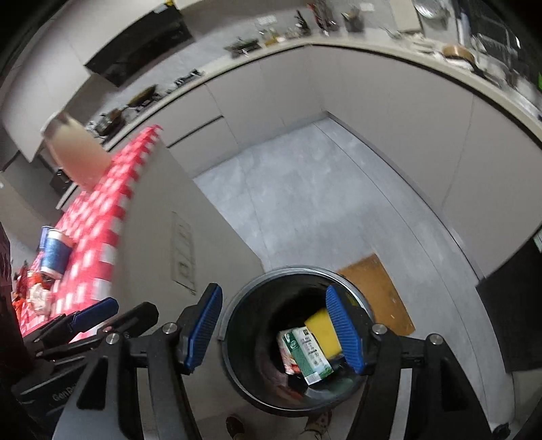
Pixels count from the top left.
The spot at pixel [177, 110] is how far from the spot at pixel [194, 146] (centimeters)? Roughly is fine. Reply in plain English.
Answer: A straight line from the spot at pixel [194, 146] to the spot at pixel [177, 110] would be 38 cm long.
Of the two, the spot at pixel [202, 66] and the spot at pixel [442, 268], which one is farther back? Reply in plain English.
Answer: Comparing the spot at pixel [202, 66] with the spot at pixel [442, 268], the object at greater depth is the spot at pixel [202, 66].
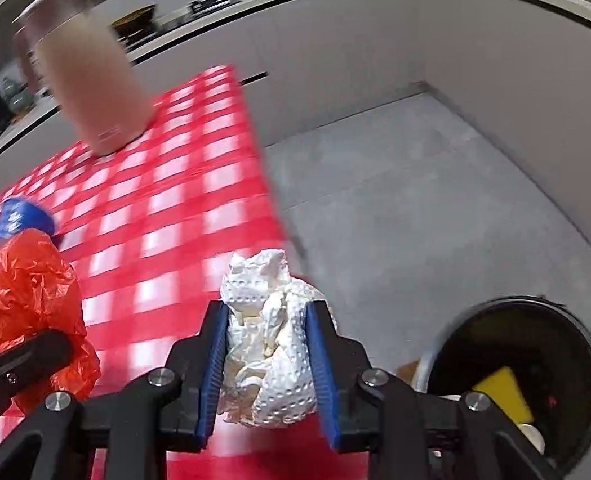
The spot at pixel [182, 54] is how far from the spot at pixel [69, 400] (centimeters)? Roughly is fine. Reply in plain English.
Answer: A straight line from the spot at pixel [69, 400] to the spot at pixel [182, 54] would be 167 cm long.
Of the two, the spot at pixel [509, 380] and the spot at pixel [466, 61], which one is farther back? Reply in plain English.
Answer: Comparing the spot at pixel [509, 380] with the spot at pixel [466, 61], the object at greater depth is the spot at pixel [466, 61].
